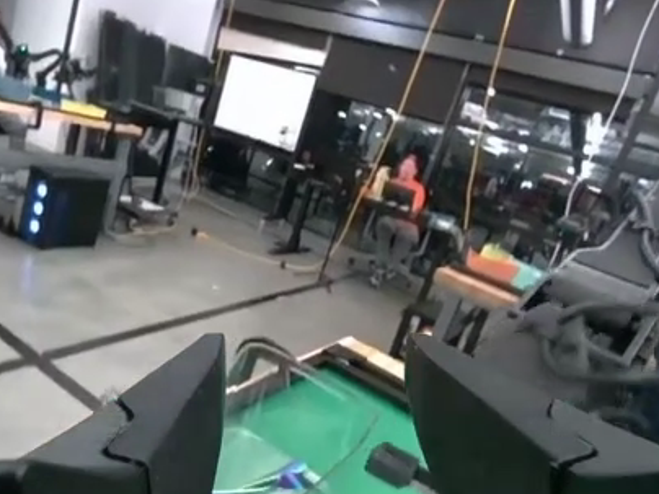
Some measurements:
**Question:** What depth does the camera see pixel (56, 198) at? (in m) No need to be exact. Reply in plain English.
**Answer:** Estimated at 3.1 m.

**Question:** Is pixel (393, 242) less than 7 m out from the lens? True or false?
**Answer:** True

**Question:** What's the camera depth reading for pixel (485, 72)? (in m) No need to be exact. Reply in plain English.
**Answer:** 5.1 m, roughly.

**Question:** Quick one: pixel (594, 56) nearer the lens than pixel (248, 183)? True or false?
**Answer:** True

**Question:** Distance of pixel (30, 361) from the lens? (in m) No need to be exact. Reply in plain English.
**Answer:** Roughly 2.0 m.

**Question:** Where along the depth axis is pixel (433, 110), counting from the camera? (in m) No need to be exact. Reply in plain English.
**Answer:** About 5.3 m from the camera.

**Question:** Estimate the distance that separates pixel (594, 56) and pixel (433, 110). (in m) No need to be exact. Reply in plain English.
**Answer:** Just about 1.4 m.

